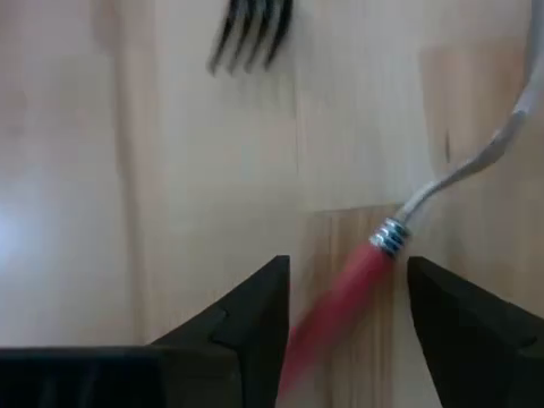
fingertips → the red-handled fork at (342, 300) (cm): 1
